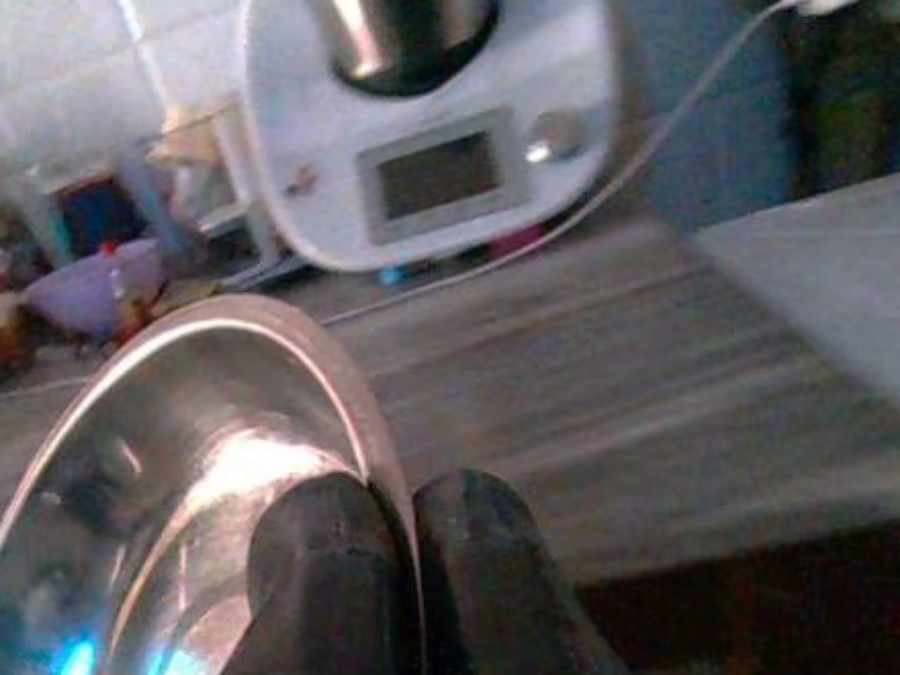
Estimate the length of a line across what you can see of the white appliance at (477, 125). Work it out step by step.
Actual size ≈ 28.6 cm
Edge pixels: (248, 125), (614, 125)
Size in pixels = 614 - 248 = 366 px
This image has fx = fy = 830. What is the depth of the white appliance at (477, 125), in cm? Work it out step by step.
Depth = focal length * actual size / size in pixels = 830 * 28.6 / 366 = 64.9 cm
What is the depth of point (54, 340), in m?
0.782
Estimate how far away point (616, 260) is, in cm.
51.6
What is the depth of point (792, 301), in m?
0.391
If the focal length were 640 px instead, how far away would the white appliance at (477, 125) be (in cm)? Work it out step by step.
Depth = focal length * actual size / size in pixels = 640 * 28.6 / 366 = 50.0 cm
